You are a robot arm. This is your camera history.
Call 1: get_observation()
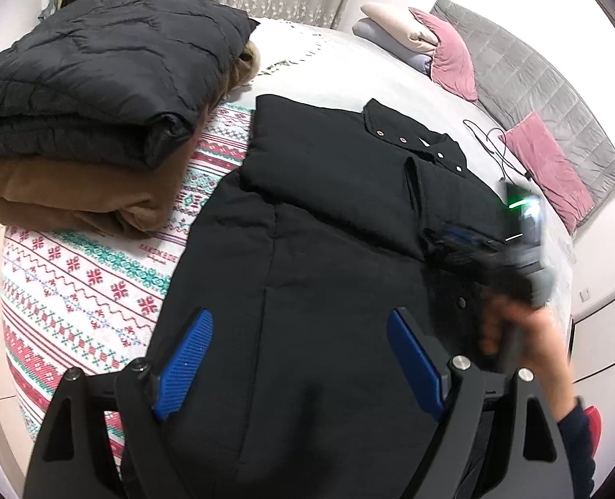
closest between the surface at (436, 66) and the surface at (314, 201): The surface at (314, 201)
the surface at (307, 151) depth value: 266 millimeters
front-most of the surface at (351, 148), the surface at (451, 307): The surface at (451, 307)
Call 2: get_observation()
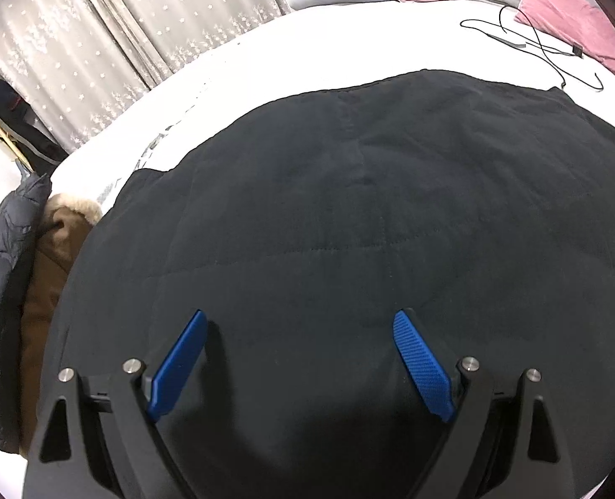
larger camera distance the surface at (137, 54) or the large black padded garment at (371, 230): The surface at (137, 54)
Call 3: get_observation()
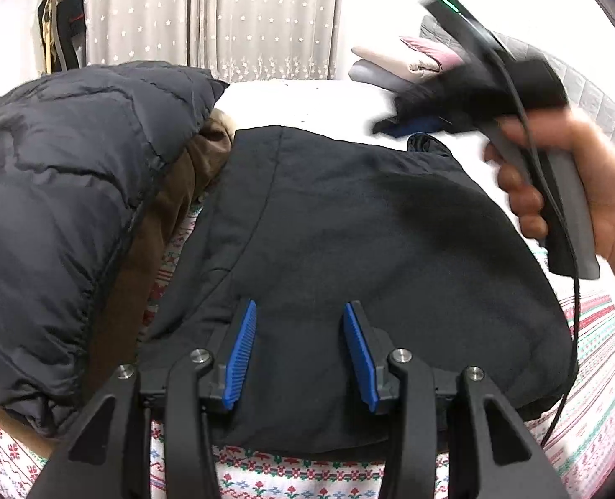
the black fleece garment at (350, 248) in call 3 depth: 157 millimeters
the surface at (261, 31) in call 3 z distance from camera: 1411 millimeters
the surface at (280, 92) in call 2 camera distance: 310 millimeters
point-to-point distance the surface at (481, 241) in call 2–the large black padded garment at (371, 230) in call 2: 57 millimeters
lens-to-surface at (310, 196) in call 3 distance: 182 millimeters
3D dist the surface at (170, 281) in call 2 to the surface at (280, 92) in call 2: 292 millimeters
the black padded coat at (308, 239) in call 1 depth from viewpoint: 229 millimeters
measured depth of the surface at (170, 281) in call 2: 148 millimeters
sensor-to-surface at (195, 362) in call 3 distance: 68 millimeters
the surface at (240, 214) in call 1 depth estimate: 212 millimeters
